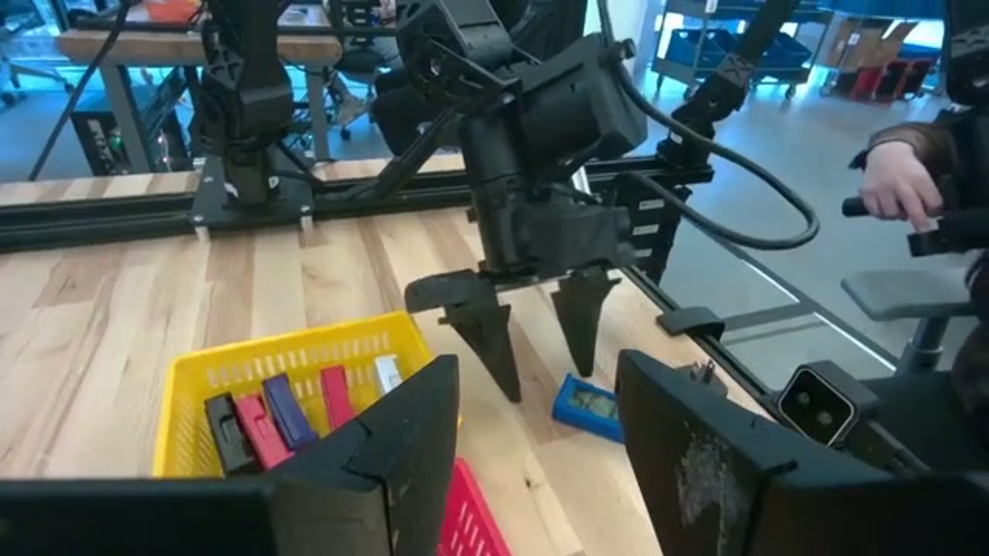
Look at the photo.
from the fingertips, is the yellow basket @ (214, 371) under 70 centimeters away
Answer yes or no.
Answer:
Yes
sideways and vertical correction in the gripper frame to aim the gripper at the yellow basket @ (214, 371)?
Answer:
Left: 19.1 centimeters and down: 10.5 centimeters
